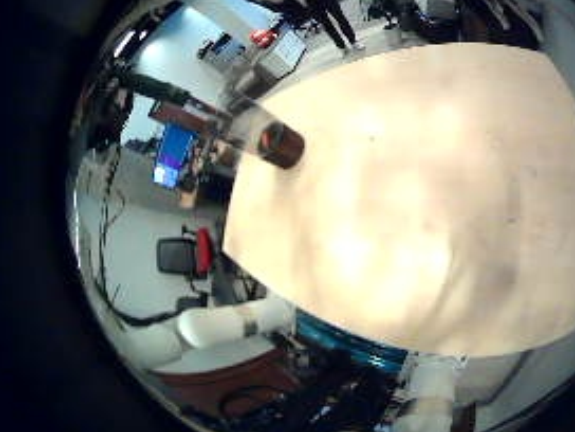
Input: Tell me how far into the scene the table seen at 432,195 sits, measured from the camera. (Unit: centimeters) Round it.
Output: It's 19 centimeters away.
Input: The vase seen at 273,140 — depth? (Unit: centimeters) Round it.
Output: I'd say 37 centimeters.
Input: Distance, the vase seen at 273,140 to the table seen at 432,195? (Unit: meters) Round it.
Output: roughly 0.37 meters
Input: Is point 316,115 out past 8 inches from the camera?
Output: yep
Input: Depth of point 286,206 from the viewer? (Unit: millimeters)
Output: 456 millimeters from the camera.
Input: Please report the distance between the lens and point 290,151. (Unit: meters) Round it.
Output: 0.41 meters, roughly.
